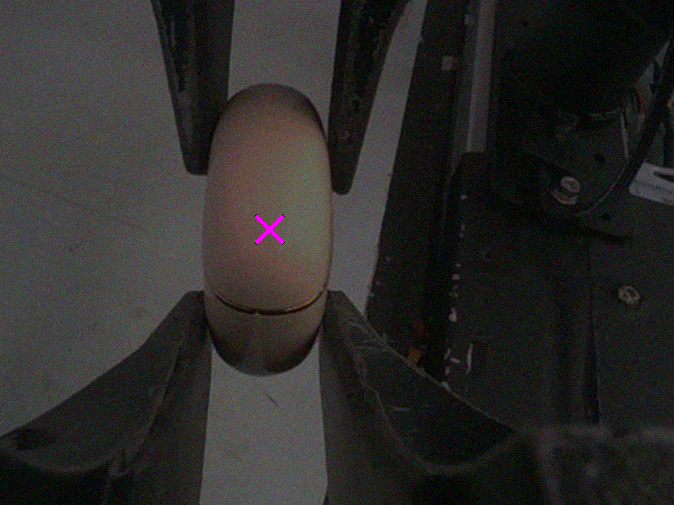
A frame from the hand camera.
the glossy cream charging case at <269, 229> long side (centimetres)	5.3
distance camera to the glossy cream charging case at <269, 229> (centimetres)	11.1
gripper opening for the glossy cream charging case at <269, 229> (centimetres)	2.2
